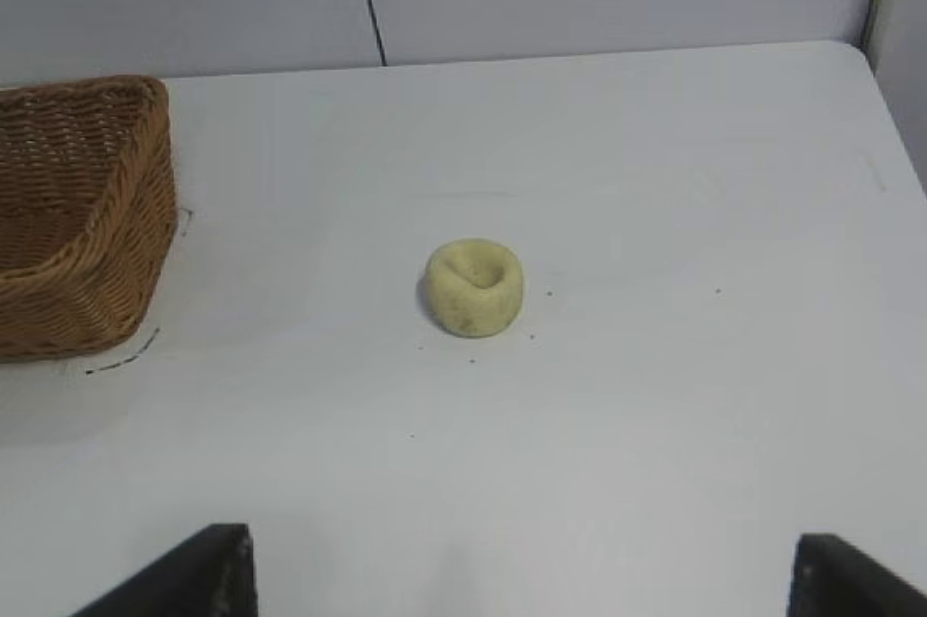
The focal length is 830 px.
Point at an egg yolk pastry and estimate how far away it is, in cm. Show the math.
Location: (474, 288)
Edge pixels: (421, 289), (523, 289)
Span in pixels = 523 − 421 = 102 px
Physical span ≈ 6.0 cm
Depth = focal length × physical span ÷ span in pixels = 830 × 6.0 ÷ 102 = 48.8 cm
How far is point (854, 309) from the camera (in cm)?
48.1
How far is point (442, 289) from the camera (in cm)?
46.1
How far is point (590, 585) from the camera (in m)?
0.372
